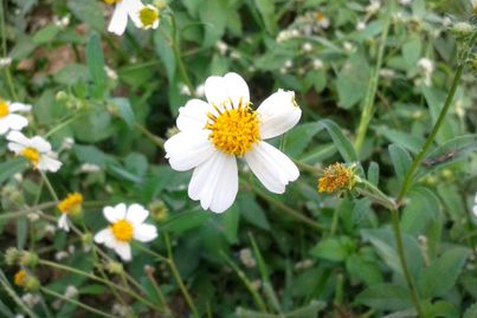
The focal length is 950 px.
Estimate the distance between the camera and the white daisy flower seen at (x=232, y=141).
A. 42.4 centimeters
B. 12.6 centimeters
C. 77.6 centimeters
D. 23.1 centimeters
D
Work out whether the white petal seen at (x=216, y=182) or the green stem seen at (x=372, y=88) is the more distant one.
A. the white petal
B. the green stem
B
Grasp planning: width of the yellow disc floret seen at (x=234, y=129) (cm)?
1.2 centimeters
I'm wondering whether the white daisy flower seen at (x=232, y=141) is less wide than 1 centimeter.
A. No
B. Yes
A
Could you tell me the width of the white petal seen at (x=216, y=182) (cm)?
1.1 centimeters
